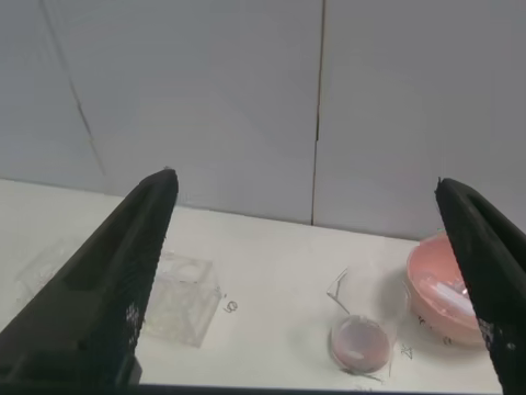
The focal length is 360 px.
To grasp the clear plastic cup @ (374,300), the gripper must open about three inches.
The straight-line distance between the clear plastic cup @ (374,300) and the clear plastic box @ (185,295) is ten inches.
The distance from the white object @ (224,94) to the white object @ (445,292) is sixteen inches.
